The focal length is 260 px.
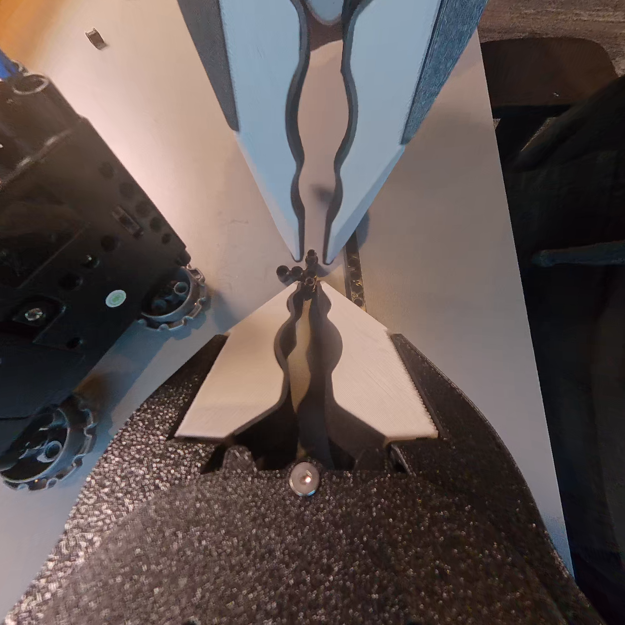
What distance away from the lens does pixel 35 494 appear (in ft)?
0.410

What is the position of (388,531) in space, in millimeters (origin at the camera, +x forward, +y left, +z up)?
(45, -13, -38)

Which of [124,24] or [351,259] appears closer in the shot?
[351,259]

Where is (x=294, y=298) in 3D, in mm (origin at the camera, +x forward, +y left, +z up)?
(118, 8, 7)

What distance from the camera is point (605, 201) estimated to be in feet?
0.455

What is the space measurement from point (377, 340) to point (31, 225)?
10.3 centimetres

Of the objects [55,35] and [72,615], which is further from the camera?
[55,35]

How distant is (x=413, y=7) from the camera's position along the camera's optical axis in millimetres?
77

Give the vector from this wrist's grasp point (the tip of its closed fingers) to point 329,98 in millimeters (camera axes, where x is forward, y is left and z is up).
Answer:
(39, -12, 142)

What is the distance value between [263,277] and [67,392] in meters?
0.101

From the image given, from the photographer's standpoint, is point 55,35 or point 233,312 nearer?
point 233,312

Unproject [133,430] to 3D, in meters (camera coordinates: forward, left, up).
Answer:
(0.065, 0.044, -0.029)

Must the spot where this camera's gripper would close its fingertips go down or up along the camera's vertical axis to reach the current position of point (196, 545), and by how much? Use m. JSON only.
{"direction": "down", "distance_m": 0.053}

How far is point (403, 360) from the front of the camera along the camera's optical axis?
86 mm

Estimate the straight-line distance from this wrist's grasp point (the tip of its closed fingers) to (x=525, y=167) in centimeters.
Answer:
18.1

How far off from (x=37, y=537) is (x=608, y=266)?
0.997 ft

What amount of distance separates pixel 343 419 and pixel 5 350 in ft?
0.318

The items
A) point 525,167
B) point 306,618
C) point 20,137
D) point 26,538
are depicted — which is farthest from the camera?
point 525,167

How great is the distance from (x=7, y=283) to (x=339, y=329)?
9.5 cm

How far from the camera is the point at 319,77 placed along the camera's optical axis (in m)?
0.196

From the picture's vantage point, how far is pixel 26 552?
11.9 centimetres

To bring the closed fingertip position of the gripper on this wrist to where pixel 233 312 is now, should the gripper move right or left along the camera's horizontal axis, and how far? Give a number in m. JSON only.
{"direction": "left", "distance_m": 0.045}

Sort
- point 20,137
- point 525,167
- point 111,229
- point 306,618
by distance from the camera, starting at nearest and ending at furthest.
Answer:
point 306,618, point 20,137, point 111,229, point 525,167

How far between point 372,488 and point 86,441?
13.4 cm

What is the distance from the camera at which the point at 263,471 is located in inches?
5.11

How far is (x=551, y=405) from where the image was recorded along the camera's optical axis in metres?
0.146

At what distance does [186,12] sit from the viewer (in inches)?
3.16
